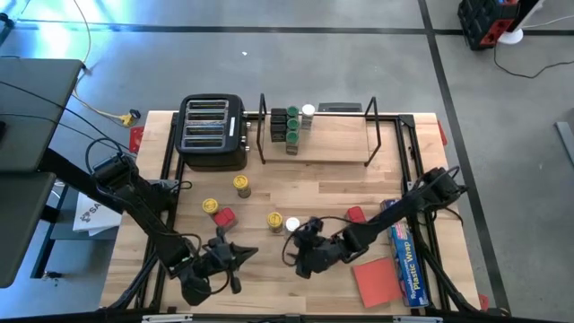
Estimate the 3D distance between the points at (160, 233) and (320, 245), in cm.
42.3
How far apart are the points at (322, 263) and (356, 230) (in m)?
0.122
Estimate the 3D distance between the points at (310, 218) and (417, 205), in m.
0.331
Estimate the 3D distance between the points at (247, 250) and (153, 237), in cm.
24.9
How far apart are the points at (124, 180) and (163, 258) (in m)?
0.217
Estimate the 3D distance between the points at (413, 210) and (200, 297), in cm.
53.1
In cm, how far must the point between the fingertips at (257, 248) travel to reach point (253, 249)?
1.6
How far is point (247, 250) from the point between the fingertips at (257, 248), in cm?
2.9
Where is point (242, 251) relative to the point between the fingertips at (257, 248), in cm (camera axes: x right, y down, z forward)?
-4.0, 0.2, -1.8
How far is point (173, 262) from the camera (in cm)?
69.5
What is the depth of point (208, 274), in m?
0.737
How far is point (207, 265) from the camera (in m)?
0.732
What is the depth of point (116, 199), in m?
0.634
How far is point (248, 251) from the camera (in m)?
0.805
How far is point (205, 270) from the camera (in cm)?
72.9
